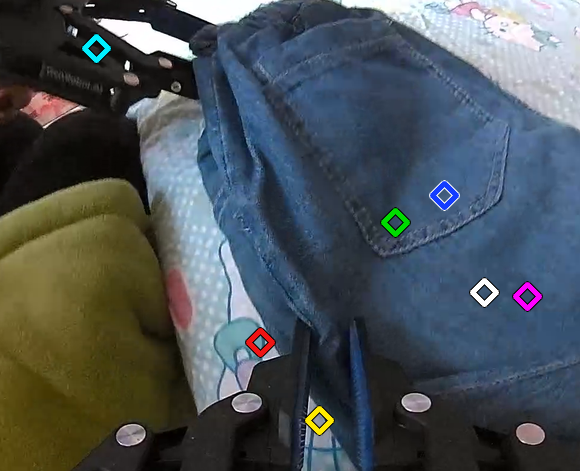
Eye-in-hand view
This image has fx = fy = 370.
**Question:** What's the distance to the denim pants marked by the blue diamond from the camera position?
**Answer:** 13.4 cm.

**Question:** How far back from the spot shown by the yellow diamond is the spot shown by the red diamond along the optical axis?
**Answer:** 2.9 cm.

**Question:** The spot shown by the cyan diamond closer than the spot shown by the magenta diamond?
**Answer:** No.

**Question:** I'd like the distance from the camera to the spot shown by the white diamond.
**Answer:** 11.4 cm.

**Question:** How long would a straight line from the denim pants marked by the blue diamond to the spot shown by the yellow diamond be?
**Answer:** 9.4 cm.

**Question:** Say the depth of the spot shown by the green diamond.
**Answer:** 13.3 cm.

